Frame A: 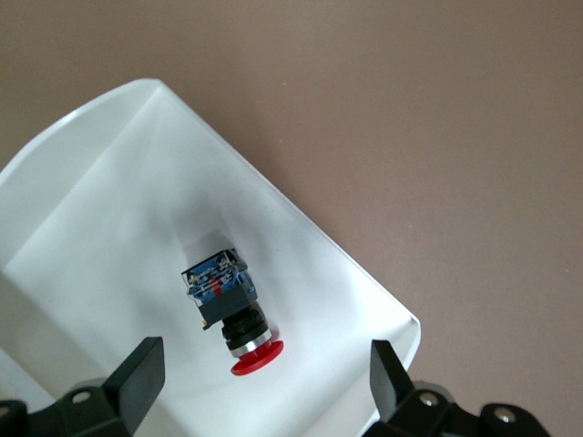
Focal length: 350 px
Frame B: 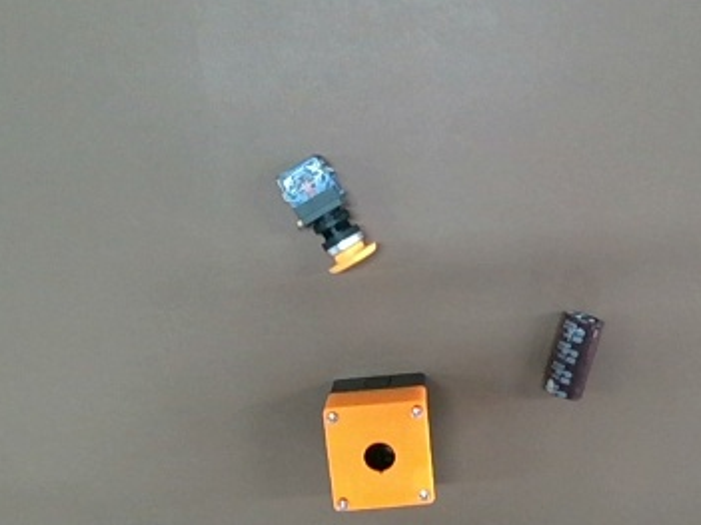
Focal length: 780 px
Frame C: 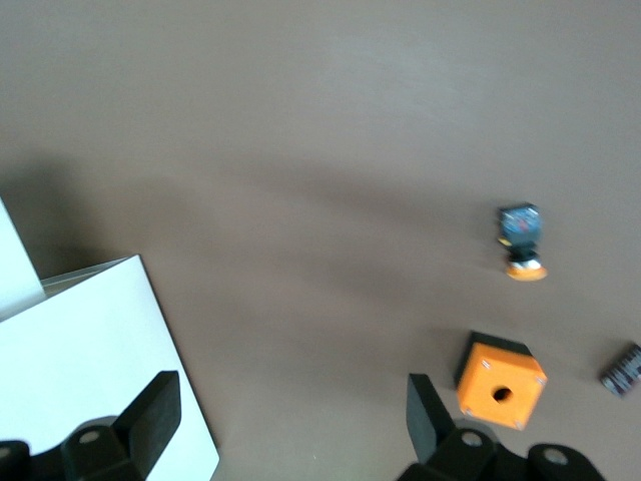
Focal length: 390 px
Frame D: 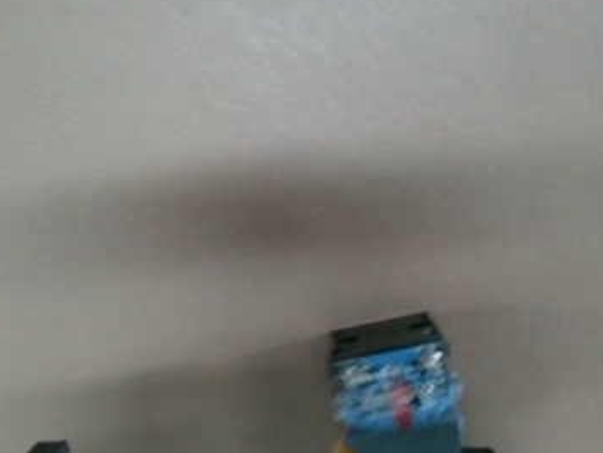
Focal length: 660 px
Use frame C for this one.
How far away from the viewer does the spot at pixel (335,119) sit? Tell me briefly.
The spot at pixel (335,119) sits about 44.0cm away.
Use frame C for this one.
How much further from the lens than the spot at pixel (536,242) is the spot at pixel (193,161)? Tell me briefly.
The gap is 6.4cm.
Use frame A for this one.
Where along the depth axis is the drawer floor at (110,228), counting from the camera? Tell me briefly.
Around 26.1cm.
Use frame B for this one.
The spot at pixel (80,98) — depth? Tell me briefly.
It's 57.3cm away.
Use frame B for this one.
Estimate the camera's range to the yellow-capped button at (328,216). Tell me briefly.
Estimated at 54.8cm.
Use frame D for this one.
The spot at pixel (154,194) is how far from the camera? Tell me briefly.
The camera is 21.0cm from the spot at pixel (154,194).
